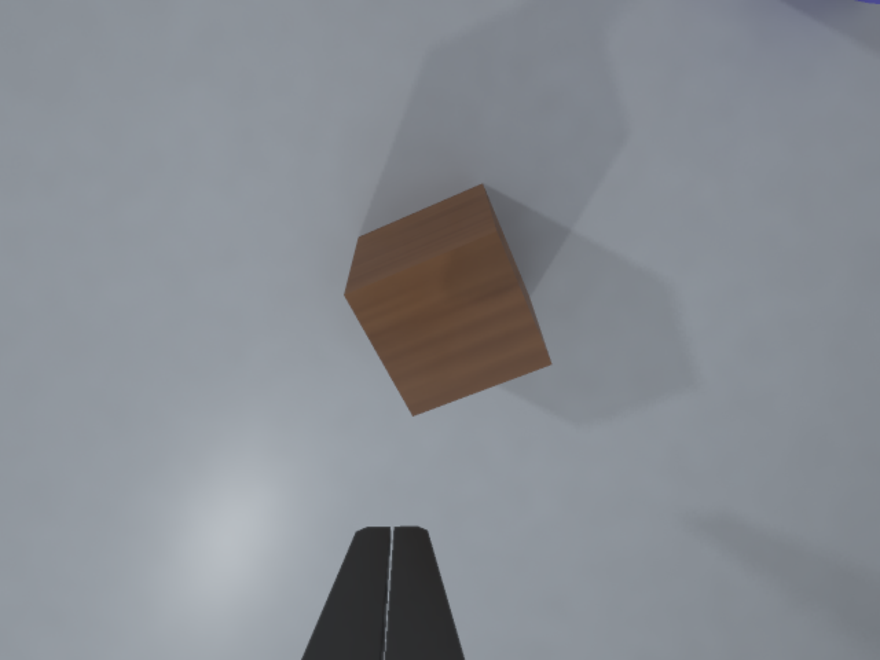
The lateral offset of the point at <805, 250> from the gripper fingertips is twelve centimetres to the right.
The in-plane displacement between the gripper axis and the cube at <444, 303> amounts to one centimetre to the right and four centimetres up.
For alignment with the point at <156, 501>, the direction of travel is left.
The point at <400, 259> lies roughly six centimetres from the fingertips.
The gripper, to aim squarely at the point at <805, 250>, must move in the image up.
